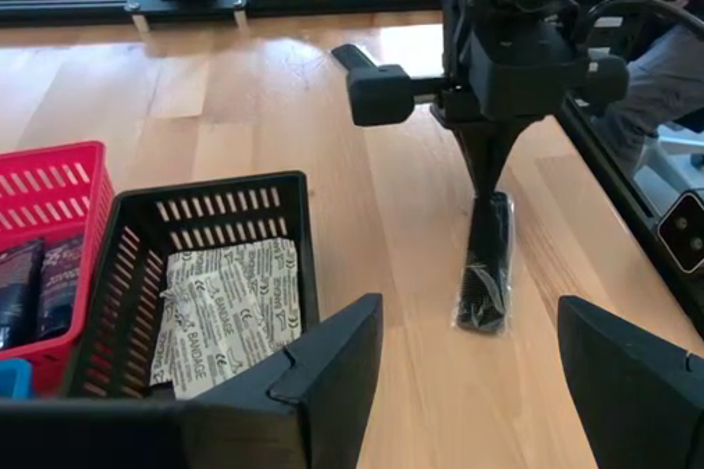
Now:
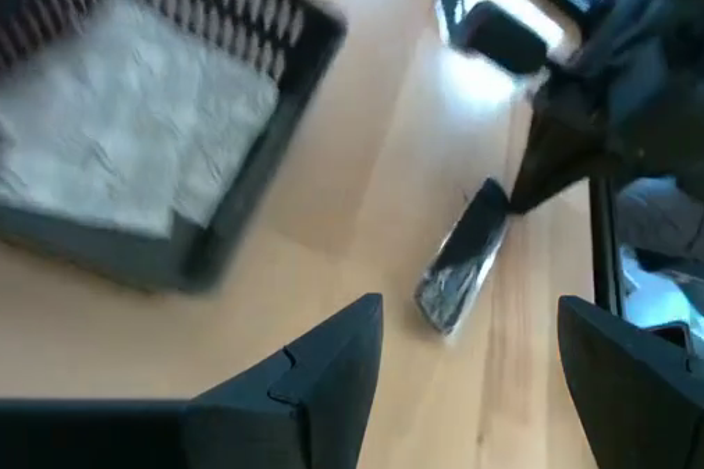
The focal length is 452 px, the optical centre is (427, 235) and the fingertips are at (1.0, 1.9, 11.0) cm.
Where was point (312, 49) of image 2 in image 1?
[292, 199]
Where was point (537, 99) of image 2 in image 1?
[439, 115]
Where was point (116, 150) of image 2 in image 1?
[228, 350]
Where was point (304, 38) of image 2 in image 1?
[281, 195]
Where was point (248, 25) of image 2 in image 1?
[248, 216]
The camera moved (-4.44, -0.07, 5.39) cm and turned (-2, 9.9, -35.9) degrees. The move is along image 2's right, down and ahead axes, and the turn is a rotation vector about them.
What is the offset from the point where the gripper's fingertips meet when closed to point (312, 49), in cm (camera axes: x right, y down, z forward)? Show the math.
Match in image 1: (292, 199)
Lens distortion: small
With the camera's turn undone = (292, 199) rotated by (2, -9.9, 35.9) degrees = (262, 79)
Shift in x = 262 − 312 = -50 px
Pixels from centre = 262 − 427 = -165 px
Depth = (focal length × move right − pixels from centre × move ahead) ÷ shift = (452 × (-4.44) − (-165) × 5.39) ÷ (-50) = (-2006.88 − (-889.35)) ÷ (-50) = -1117.53 ÷ (-50) = 22.4 cm
Right of the camera = (x − centre x) × depth ÷ focal length = (312 − 427) × 22.4 ÷ 452 = -5.7 cm
Down from the camera = (y − centre y) × depth ÷ focal length = (49 − 235) × 22.4 ÷ 452 = -9.2 cm
From the fingertips = (right, down, depth) − fingertips = (-5.7, -9.2, 22.4) − (1.0, 1.9, 11.0) = (-6.7, -11.1, 11.4) cm
Between the fingers? no
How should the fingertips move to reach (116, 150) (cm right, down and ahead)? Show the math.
Match in image 1: (228, 350)
Lens distortion: small, but the point shifts too little to triangulate reliably
Depth by eye ≈ 18.1 cm
Right of the camera = (x − centre x) × depth ÷ focal length = (116 − 427) × 18.1 ÷ 452 = -12.5 cm
Down from the camera = (y − centre y) × depth ÷ focal length = (150 − 235) × 18.1 ÷ 452 = -3.4 cm
From the fingertips = (right, down, depth) − fingertips = (-12.5, -3.4, 18.1) − (1.0, 1.9, 11.0) = (-13.5, -5.3, 7.1) cm
Between the fingers? no
